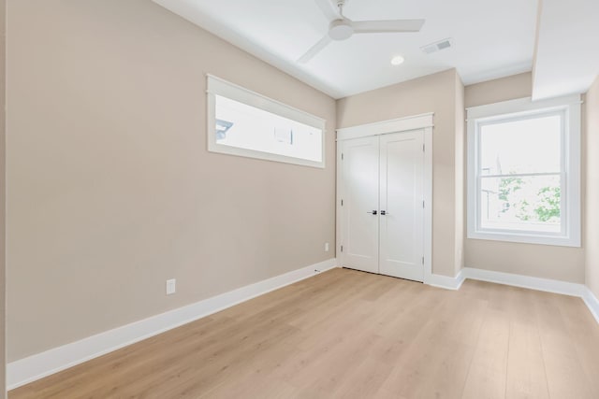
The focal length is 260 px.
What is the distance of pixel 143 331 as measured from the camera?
2293 millimetres

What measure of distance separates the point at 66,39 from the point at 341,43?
2542 mm

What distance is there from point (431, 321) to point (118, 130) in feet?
11.0

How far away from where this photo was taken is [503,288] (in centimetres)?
359

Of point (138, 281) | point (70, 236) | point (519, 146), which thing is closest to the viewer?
point (70, 236)

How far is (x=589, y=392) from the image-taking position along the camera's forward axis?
1.64m

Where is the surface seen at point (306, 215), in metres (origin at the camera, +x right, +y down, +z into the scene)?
(0.11, 0.25, 4.11)

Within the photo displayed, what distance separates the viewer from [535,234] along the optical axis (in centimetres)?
360

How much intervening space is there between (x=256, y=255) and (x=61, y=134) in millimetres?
2189

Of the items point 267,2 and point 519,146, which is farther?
point 519,146

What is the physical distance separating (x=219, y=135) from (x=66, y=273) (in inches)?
72.0

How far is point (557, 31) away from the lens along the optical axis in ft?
6.80

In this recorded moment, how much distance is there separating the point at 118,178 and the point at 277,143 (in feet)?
6.65

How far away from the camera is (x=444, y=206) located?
12.0 ft

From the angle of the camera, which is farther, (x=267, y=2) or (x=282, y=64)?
(x=282, y=64)

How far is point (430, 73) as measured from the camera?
373 cm

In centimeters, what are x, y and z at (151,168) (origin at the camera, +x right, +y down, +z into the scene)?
(-133, -28, 236)

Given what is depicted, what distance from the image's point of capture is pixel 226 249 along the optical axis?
9.71 ft

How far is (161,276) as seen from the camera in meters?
2.43

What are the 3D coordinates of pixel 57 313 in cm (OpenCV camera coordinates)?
(-173, 81, 188)

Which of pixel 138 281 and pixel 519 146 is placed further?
pixel 519 146

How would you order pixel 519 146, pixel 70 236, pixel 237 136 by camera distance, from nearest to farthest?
pixel 70 236 → pixel 237 136 → pixel 519 146

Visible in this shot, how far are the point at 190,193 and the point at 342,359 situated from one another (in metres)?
2.02
